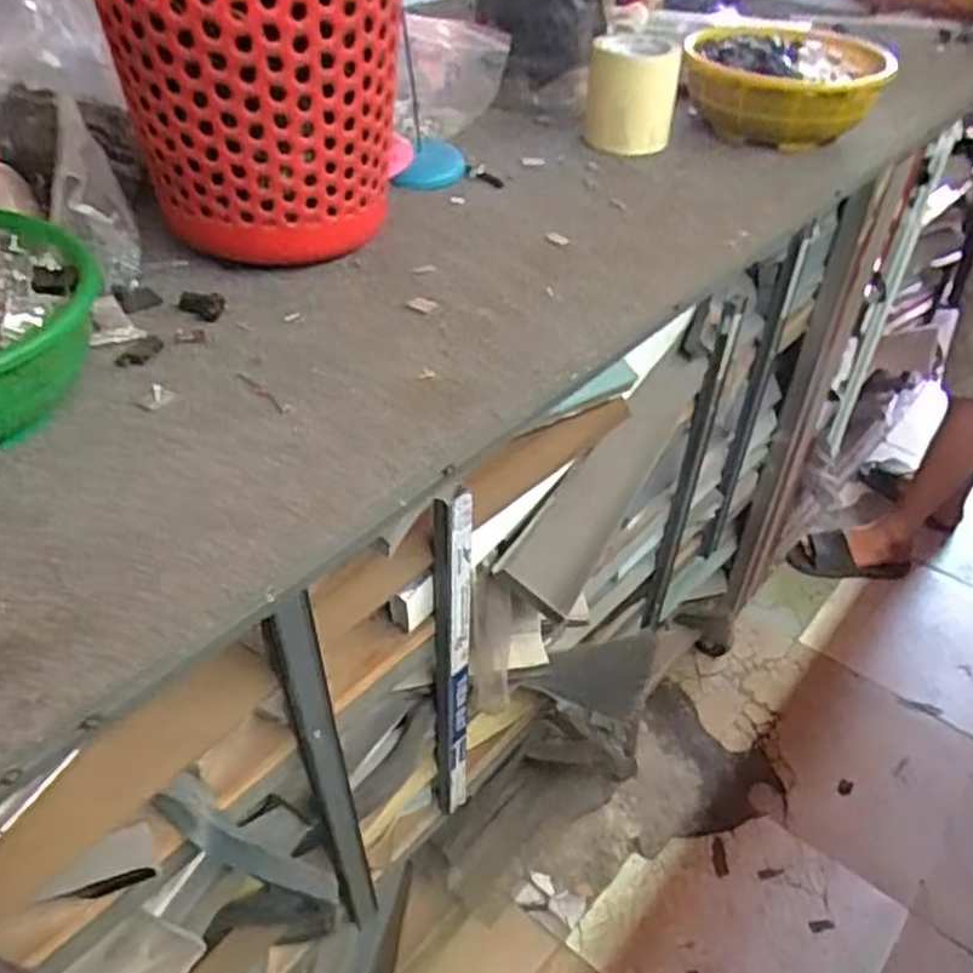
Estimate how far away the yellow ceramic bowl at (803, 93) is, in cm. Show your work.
Endpoints: (682, 47), (895, 77)
Physical size ≈ 23.9 cm
Size in pixels = sqrt((895 - 682)^2 + (77 - 47)^2) = 215 px
Focal length ≈ 850 px
Distance = focal length * physical size / size in pixels = 850 * 23.9 / 215 = 94.5 cm
